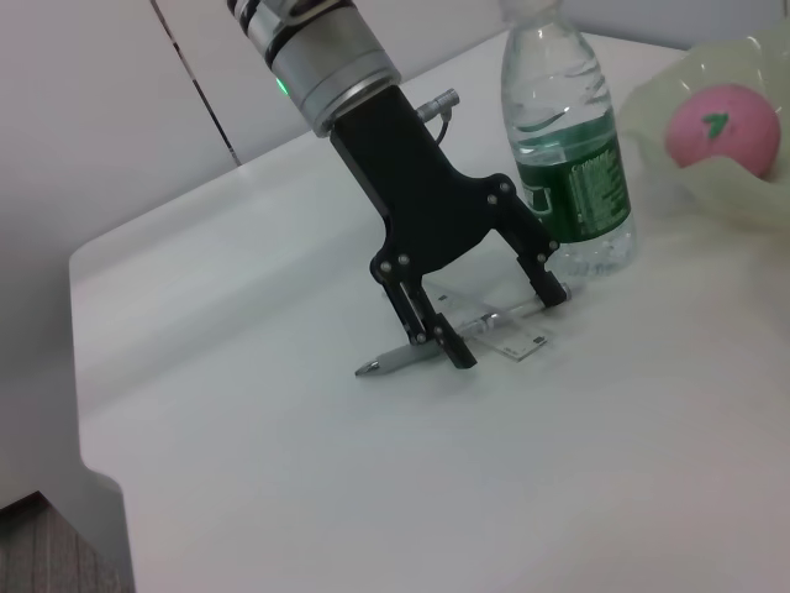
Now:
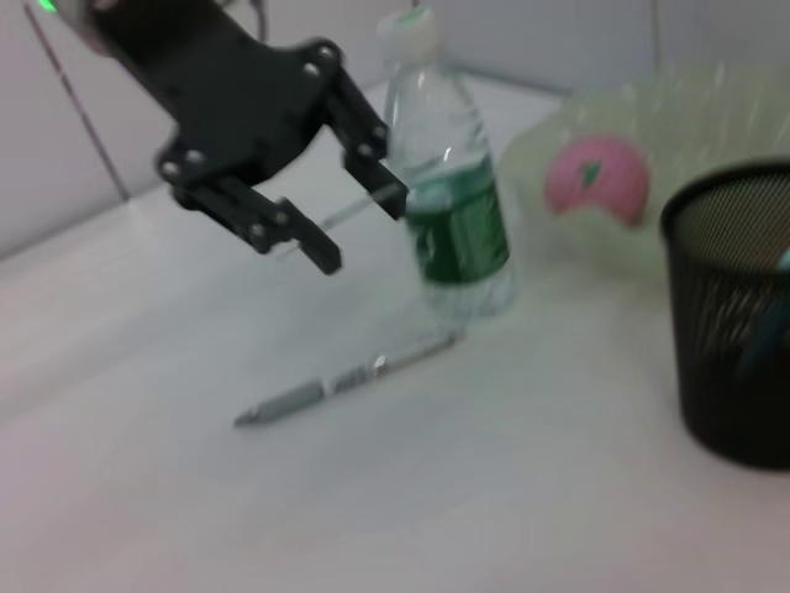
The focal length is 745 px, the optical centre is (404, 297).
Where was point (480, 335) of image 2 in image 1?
[597, 292]
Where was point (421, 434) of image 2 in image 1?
[539, 388]
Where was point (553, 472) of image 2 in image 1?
[679, 427]
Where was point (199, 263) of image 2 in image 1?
[312, 225]
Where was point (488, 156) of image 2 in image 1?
[609, 111]
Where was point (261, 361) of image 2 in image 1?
[377, 317]
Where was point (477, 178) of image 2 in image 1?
[597, 133]
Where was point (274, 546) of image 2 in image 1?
[399, 489]
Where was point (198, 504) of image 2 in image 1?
[324, 449]
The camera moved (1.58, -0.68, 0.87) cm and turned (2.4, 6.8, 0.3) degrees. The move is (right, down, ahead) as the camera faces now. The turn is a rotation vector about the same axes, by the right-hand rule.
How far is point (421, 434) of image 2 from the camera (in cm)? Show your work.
Same point in image 1: (539, 388)
Lens distortion: small
With the camera's turn undone = (539, 388) rotated by (-2.4, -6.8, -0.3) degrees = (450, 418)
Shift in x = 450 - 421 = 29 px
Pixels from centre = 450 - 404 = 46 px
Depth = (focal length × move right - pixels from centre × move ahead) / shift = (745 × 1.58 - 46 × 0.87) / 29 = (1177.1 - 40.02) / 29 = 1137.08 / 29 = 39.2 cm
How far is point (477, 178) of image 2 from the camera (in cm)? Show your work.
Same point in image 1: (597, 133)
Lens distortion: small
With the camera's turn undone = (597, 133) rotated by (-2.4, -6.8, -0.3) degrees = (503, 168)
Shift in x = 503 - 477 = 26 px
Pixels from centre = 503 - 404 = 99 px
Depth = (focal length × move right - pixels from centre × move ahead) / shift = (745 × 1.58 - 99 × 0.87) / 26 = (1177.1 - 86.13) / 26 = 1090.97 / 26 = 42.0 cm
